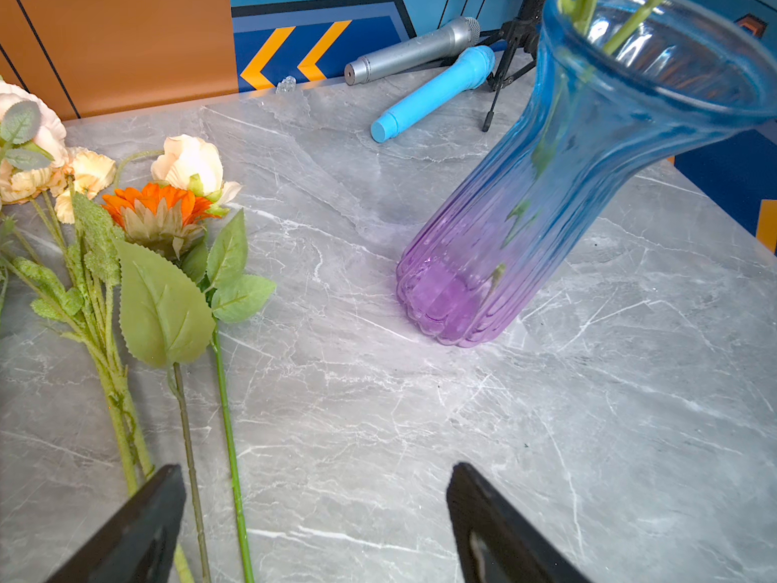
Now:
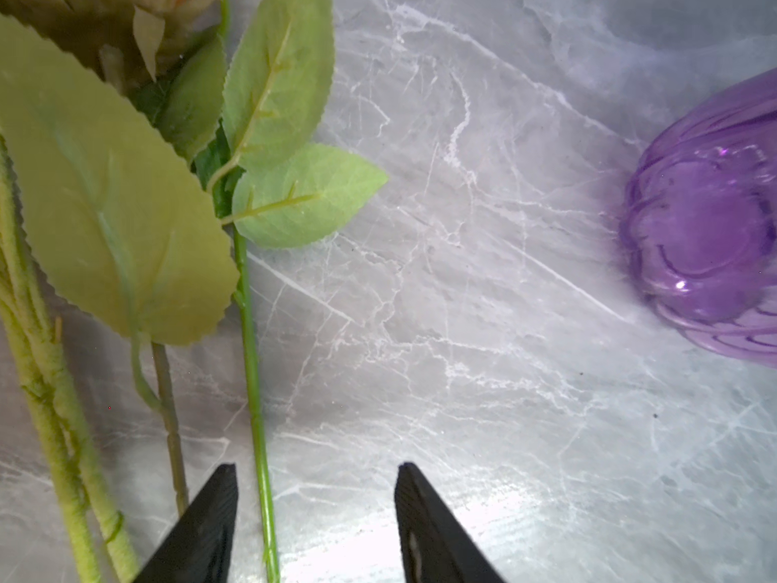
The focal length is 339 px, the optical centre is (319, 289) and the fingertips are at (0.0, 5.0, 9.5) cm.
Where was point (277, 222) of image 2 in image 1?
[232, 309]
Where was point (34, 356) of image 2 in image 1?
[114, 383]
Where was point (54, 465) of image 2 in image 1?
[120, 438]
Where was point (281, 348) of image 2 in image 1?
[238, 375]
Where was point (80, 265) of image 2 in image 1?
[142, 334]
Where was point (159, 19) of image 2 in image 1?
[181, 239]
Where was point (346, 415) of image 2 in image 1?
[274, 406]
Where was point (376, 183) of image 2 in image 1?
[273, 287]
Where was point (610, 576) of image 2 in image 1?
[433, 479]
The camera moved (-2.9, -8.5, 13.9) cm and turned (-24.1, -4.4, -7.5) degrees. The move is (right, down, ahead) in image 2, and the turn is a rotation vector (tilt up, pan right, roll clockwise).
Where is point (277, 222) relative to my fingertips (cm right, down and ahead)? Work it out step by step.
In image 1: (232, 309)
Lens distortion: small, but non-square pixels can throw off triangulation
Depth ≈ 12.2 cm
Right of the camera = (x − centre x) × depth / focal length = (277 − 319) × 12.2 / 339 = -1.5 cm
Down from the camera = (y − centre y) × depth / focal length = (222 − 289) × 12.2 / 339 = -2.4 cm
From the fingertips = (right, down, depth) − fingertips = (-1.5, -2.4, 12.2) − (0.0, 5.0, 9.5) = (-1.5, -7.4, 2.7) cm
Between the fingers? no
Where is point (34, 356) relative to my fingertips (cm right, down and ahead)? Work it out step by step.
In image 1: (114, 383)
Lens distortion: small
With the camera's turn undone = (114, 383) rotated by (24.1, 4.4, 7.5) degrees = (149, 213)
Disparity in y = 213 − 356 = -143 px
Pixels from centre = 213 − 289 = -76 px
Depth = (focal length × move down − pixels from centre × move ahead) / disparity = (339 × (-8.5) − (-76) × 13.9) / (-143) = (-2881.5 − (-1056.4)) / (-143) = -1825.1 / (-143) = 12.8 cm
Right of the camera ≈ -10.8 cm
Down from the camera ≈ 2.3 cm
From the fingertips = (right, down, depth) − fingertips = (-10.8, 2.3, 12.8) − (0.0, 5.0, 9.5) = (-10.8, -2.7, 3.3) cm
Between the fingers? no
